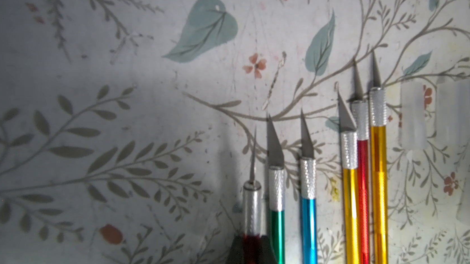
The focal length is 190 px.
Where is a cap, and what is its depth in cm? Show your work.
Pixel: (413, 115)
Edge pixels: (409, 81), (413, 150)
Span in pixels = √((413 − 409)² + (150 − 81)²) = 69 px
Physical span ≈ 4.3 cm
Depth = focal length × physical span / span in pixels = 190 × 4.3 / 69 = 11.8 cm
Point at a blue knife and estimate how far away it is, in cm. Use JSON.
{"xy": [309, 232], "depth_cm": 10.3}
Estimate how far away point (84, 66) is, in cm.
6.9
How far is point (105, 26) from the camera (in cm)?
7.0
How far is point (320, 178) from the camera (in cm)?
10.9
